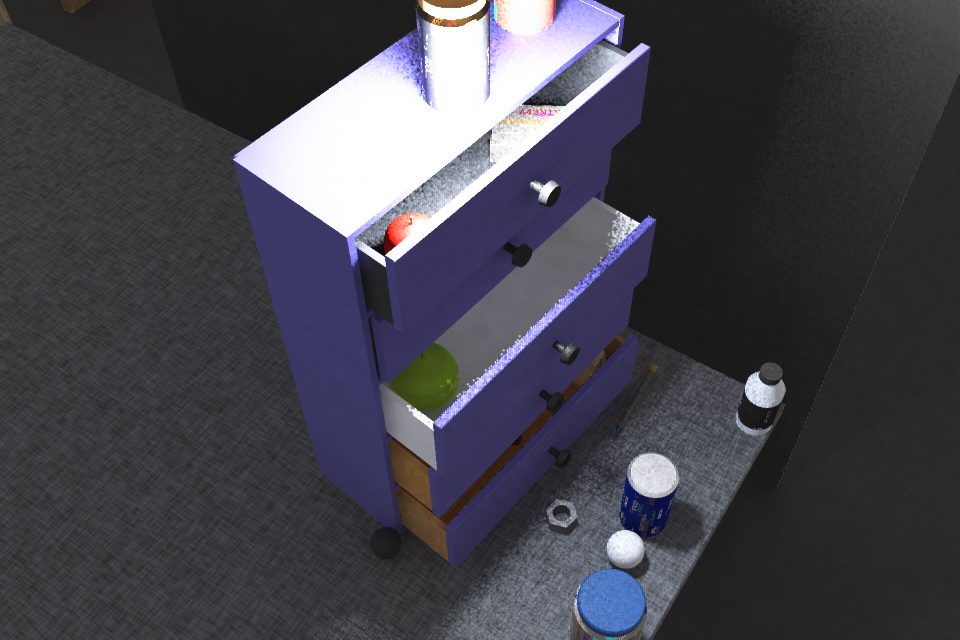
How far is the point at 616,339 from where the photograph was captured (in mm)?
1495

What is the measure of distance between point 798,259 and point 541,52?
0.910 metres

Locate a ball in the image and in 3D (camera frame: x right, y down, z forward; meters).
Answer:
[625, 549], at (0.189, 0.298, 1.350)

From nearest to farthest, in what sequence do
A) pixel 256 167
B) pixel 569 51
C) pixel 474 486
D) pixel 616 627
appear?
pixel 256 167 → pixel 569 51 → pixel 616 627 → pixel 474 486

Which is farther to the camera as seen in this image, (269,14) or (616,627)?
(269,14)

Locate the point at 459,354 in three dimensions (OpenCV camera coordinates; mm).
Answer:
(-25, 43, 1293)

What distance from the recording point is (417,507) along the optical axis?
52.59 inches

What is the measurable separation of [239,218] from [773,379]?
0.927 metres

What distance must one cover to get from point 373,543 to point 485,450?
216 mm

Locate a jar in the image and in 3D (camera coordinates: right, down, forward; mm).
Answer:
(608, 607), at (150, 337, 1218)

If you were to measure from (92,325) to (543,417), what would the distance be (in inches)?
28.74

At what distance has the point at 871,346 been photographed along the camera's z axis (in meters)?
2.616

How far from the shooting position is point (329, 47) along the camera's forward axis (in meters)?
2.180

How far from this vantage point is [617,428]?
59.35 inches

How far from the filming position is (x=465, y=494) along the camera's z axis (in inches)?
56.78

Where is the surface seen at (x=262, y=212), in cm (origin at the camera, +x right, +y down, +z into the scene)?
(-21.5, -10.6, 103.0)

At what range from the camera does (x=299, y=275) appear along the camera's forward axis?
1067mm

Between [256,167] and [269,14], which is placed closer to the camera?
[256,167]

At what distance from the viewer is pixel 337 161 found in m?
0.994
